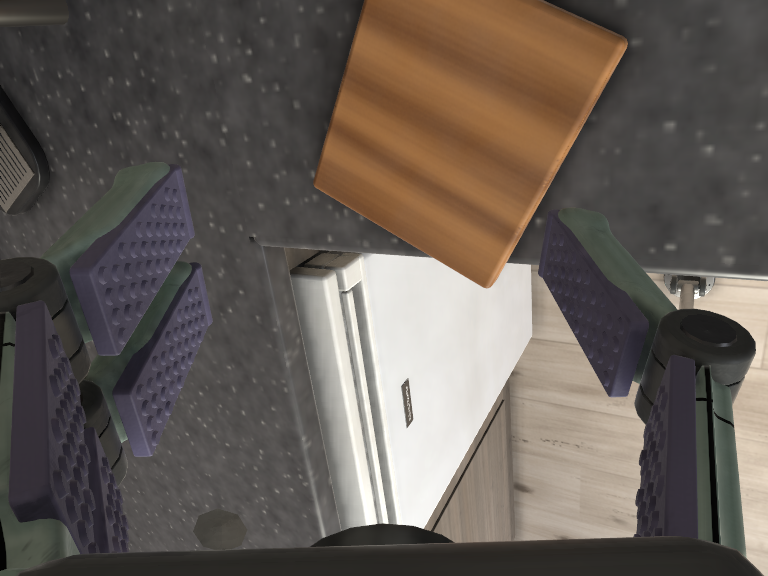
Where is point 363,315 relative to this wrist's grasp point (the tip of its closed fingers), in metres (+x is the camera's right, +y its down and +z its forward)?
(-0.022, 0.038, 0.548)

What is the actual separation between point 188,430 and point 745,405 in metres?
1.207

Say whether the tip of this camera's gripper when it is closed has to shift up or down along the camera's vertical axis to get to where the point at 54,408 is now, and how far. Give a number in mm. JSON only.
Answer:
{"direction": "down", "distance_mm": 19}

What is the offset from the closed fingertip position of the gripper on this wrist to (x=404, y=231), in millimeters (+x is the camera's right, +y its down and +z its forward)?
(19, -40, 310)

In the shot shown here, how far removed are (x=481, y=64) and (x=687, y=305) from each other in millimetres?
906

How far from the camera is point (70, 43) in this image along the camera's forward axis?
0.562 metres

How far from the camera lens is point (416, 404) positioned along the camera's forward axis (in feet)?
2.730

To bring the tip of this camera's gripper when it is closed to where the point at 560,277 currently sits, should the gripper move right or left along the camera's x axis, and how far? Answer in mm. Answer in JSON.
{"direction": "right", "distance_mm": 43}

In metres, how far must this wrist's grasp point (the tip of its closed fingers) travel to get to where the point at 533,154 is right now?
0.273

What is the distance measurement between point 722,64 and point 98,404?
1.182 ft

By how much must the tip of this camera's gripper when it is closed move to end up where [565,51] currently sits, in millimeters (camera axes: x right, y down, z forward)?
(111, -137, 206)

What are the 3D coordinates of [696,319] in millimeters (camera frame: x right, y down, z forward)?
(54, 5, 97)

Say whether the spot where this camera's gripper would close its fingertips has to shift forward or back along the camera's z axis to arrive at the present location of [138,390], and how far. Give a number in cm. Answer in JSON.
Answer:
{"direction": "back", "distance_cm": 2.6}

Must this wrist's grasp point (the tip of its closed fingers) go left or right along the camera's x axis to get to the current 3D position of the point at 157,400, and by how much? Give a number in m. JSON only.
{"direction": "left", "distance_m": 0.043}

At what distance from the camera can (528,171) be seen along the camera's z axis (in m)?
0.378

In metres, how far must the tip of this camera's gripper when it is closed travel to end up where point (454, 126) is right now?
0.283

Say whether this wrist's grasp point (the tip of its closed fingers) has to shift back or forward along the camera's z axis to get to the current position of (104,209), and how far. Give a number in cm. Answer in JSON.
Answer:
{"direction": "back", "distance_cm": 2.6}

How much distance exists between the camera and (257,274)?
569mm

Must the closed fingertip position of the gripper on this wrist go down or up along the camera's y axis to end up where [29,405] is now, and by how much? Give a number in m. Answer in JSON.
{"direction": "down", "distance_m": 0.018}

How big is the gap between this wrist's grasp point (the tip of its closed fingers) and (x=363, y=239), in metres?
0.359
